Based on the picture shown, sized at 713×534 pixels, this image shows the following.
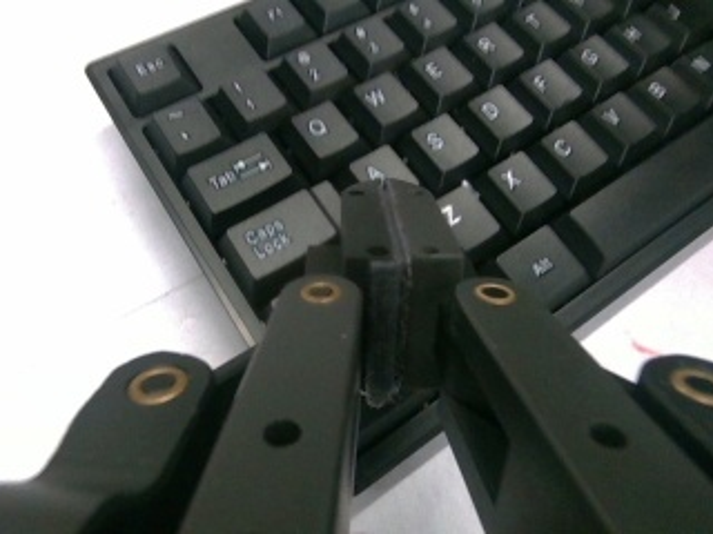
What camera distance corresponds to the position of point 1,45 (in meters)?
0.15

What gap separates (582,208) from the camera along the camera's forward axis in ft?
0.39

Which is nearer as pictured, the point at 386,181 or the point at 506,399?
the point at 506,399

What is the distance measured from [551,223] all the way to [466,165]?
0.083ft

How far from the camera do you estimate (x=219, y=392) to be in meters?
0.06

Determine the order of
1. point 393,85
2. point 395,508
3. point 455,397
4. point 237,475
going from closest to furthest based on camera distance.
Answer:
point 237,475
point 455,397
point 395,508
point 393,85

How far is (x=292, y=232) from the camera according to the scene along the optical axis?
108 mm

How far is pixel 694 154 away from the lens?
0.13 metres

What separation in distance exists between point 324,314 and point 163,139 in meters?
0.07

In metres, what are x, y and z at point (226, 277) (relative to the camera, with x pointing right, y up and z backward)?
(-0.029, -0.002, -0.107)

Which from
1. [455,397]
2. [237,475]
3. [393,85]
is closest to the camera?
[237,475]

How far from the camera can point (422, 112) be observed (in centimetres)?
12.7

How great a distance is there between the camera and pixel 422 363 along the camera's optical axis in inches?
3.30

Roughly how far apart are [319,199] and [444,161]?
3.2cm

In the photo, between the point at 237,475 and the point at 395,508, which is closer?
the point at 237,475

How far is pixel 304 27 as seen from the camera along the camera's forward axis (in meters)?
0.14

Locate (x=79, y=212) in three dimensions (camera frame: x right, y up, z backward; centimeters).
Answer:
(-7.5, 1.5, -12.9)

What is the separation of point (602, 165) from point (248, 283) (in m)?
0.09

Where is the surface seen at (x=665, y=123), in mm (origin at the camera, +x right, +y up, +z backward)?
(84, 39, -133)

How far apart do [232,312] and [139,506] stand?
0.204ft

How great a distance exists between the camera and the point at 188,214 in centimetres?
11.3

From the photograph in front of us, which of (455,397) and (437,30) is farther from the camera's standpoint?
(437,30)

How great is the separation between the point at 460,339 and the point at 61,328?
9.8 cm
